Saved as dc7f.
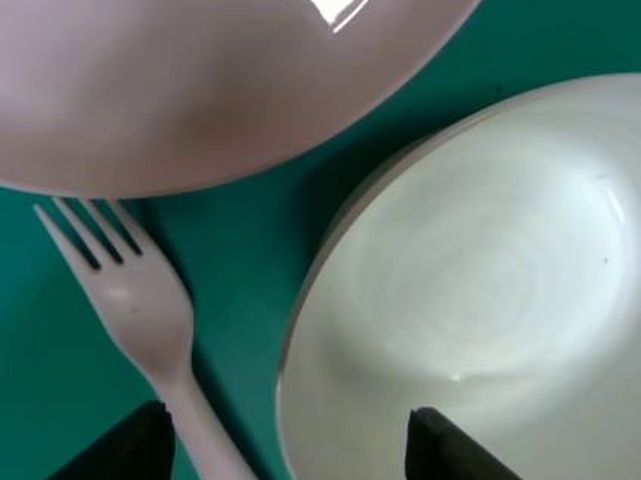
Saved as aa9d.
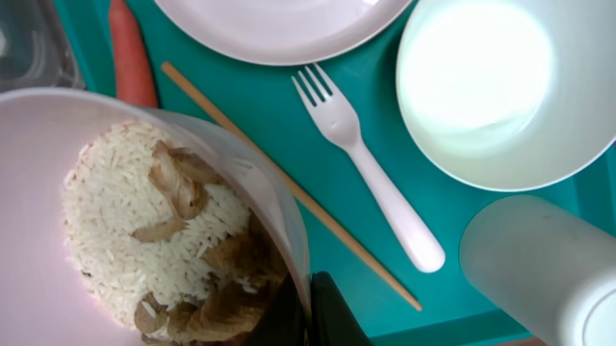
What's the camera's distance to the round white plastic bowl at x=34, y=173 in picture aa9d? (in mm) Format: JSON {"answer_mm": 98}
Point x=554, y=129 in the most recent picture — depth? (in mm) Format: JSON {"answer_mm": 181}
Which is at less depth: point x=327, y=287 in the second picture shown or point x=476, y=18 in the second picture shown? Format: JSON {"answer": "point x=327, y=287 in the second picture shown"}
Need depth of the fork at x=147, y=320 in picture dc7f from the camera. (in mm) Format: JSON {"answer_mm": 131}
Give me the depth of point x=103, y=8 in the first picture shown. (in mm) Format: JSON {"answer_mm": 109}
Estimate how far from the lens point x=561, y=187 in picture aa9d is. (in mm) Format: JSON {"answer_mm": 207}
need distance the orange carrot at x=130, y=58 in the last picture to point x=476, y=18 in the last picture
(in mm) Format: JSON {"answer_mm": 215}
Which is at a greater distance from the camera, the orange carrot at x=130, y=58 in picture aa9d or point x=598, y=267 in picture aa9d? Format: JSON {"answer": "orange carrot at x=130, y=58 in picture aa9d"}
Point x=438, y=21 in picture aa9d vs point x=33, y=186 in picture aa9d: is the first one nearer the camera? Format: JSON {"answer": false}
